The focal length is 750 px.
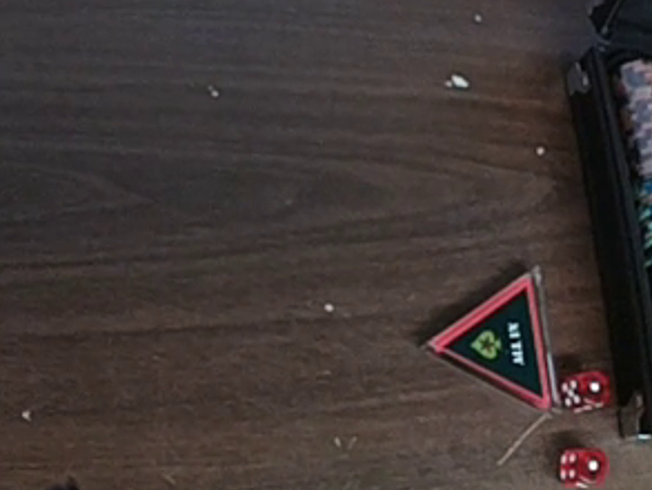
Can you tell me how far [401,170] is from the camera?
34.6 centimetres

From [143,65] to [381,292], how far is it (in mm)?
148

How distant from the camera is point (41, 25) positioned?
0.32m

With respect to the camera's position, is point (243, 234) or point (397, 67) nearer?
point (243, 234)

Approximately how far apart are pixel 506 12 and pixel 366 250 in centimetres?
17.6

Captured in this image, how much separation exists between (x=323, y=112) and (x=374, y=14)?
0.229 feet

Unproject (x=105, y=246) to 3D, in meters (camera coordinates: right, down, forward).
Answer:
(-0.089, 0.002, 0.297)

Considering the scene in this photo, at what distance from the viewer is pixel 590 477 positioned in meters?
0.31

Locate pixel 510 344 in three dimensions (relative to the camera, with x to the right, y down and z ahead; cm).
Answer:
(8.1, 4.5, 32.5)

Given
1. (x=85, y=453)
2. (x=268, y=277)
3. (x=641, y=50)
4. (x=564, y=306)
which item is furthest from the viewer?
(x=641, y=50)

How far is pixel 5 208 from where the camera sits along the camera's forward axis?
290 millimetres

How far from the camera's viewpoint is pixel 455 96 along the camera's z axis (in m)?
0.37

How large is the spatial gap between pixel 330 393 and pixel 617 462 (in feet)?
0.46

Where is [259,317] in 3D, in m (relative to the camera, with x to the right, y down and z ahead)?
(-0.027, 0.029, 0.304)

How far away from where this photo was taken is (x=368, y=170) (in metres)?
0.34

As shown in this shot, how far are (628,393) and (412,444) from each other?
0.11m

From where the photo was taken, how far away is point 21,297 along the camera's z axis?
28.0 centimetres

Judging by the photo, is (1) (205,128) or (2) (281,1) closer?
(1) (205,128)

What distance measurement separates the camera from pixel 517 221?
1.160 ft

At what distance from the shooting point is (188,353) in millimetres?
291

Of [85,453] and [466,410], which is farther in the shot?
[466,410]

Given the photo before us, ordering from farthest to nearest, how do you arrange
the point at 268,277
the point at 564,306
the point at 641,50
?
the point at 641,50 > the point at 564,306 > the point at 268,277

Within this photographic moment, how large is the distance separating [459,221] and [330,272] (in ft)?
0.23
